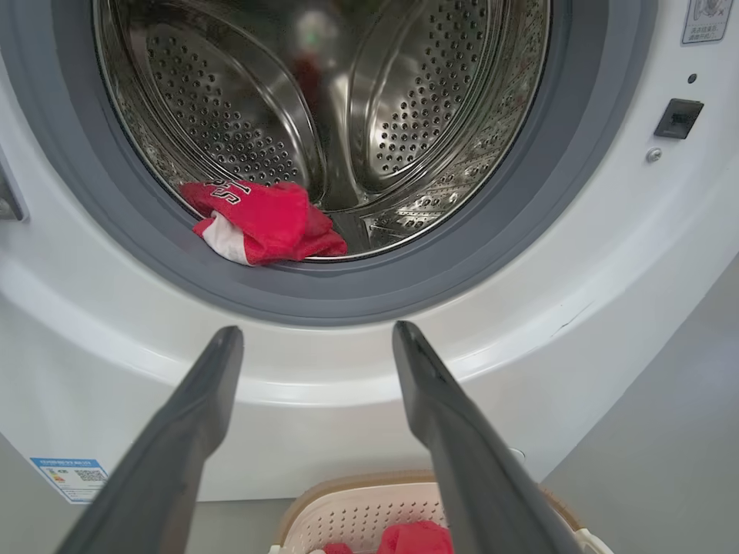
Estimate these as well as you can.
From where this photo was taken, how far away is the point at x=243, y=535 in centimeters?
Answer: 40.9 centimeters
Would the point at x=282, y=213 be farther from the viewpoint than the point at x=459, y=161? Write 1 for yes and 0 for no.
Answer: 0
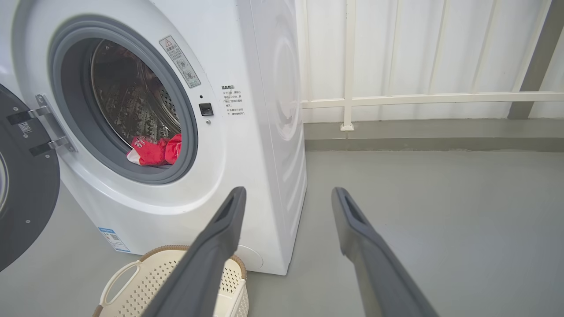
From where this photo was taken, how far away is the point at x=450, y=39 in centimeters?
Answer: 91.0 centimeters
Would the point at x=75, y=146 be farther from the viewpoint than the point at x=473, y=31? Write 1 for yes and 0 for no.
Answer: 0
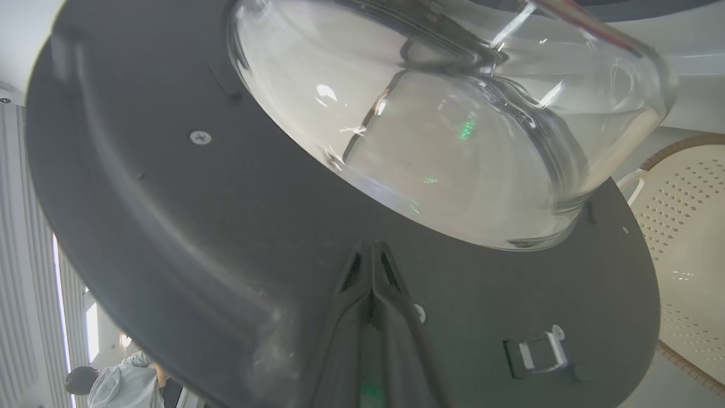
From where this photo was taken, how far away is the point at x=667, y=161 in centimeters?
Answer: 33.2 centimeters
